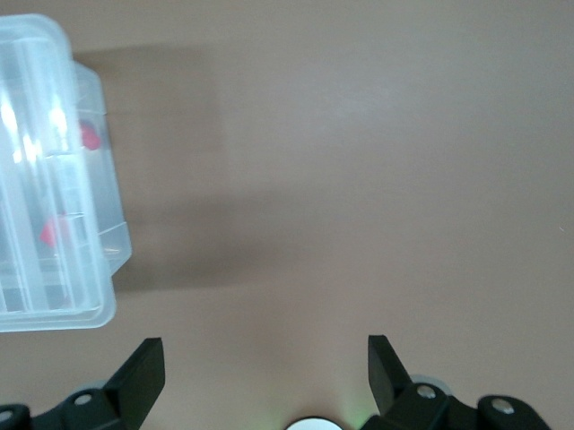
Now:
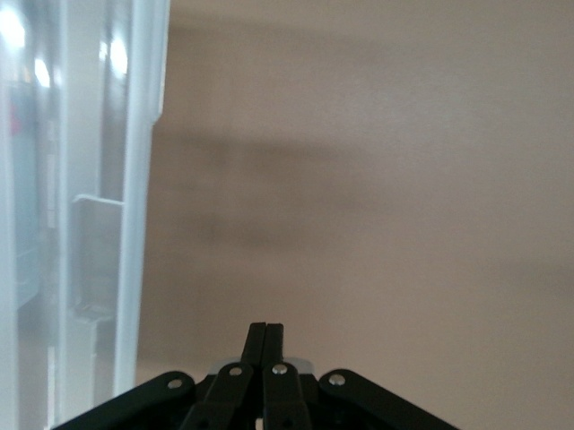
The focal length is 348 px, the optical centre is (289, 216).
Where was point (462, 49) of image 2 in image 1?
[366, 24]
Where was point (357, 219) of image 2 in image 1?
[333, 142]
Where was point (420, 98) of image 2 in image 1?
[350, 58]
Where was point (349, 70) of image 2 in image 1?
[304, 52]
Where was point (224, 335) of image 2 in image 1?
[268, 245]
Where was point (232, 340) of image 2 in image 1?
[274, 247]
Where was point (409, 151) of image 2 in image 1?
[352, 91]
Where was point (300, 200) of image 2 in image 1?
[294, 139]
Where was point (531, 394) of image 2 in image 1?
[472, 227]
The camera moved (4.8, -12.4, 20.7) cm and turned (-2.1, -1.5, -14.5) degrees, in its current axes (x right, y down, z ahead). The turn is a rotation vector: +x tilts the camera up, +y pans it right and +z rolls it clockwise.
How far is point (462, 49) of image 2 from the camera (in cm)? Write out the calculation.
In image 1: (366, 24)
Lens distortion: small
With the camera's turn undone = (366, 24) rotated by (2.1, 1.5, 14.5) degrees = (426, 33)
Shift in x = 426 − 462 = -36 px
Pixels from centre = 426 − 289 = 137 px
Depth = (focal length × move right − pixels from centre × move ahead) / shift = (348 × 4.8 − 137 × 20.7) / (-36) = (1670.4 − 2835.9) / (-36) = -1165.5 / (-36) = 32.4 cm
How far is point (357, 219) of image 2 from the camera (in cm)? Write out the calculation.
In image 1: (333, 142)
Lens distortion: small
With the camera's turn undone = (333, 142) rotated by (2.1, 1.5, 14.5) degrees = (362, 143)
Shift in y = 143 − 219 = -76 px
Pixels from centre = 143 − 216 = -73 px
Depth = (focal length × move down − pixels from centre × move ahead) / shift = (348 × (-12.4) − (-73) × 20.7) / (-76) = (-4315.2 − (-1511.1)) / (-76) = -2804.1 / (-76) = 36.9 cm
